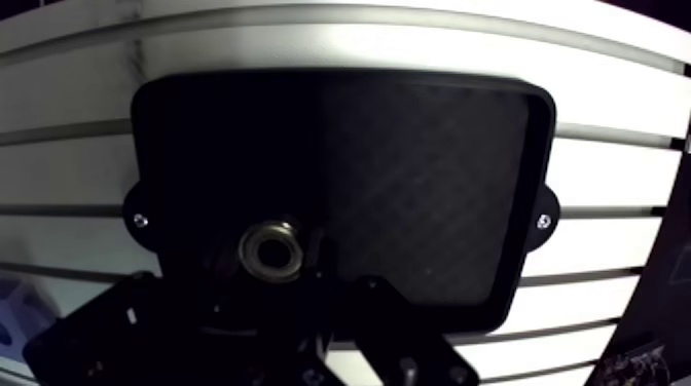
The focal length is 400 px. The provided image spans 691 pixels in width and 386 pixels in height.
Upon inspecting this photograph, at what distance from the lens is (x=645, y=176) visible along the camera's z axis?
197 mm

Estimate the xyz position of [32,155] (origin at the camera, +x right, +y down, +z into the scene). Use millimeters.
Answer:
(-189, -30, 185)

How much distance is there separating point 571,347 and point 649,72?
214 millimetres

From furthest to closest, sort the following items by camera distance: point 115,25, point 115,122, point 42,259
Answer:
point 42,259 > point 115,122 > point 115,25

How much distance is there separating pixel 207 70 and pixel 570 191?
0.677 feet

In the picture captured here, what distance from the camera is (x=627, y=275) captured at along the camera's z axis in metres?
0.23

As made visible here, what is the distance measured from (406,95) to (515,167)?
0.07m

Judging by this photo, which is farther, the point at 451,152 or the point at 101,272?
the point at 101,272

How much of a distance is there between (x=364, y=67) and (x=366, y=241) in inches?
3.57

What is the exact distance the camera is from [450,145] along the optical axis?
186 millimetres

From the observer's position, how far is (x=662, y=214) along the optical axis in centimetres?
21.3

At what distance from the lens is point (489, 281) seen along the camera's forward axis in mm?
222

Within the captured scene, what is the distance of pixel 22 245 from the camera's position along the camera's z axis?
0.21 m

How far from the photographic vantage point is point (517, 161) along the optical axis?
0.19m

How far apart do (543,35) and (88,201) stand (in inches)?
10.57

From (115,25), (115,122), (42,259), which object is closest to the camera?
(115,25)

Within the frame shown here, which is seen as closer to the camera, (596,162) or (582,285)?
(596,162)

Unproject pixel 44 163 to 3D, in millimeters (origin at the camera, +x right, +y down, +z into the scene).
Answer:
(-180, -24, 188)

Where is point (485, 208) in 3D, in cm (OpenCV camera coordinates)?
(7.7, 0.3, 20.1)

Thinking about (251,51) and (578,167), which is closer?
(251,51)

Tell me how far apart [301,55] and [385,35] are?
0.128 ft

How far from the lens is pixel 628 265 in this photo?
0.23 metres

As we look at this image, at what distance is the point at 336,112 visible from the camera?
0.587 feet
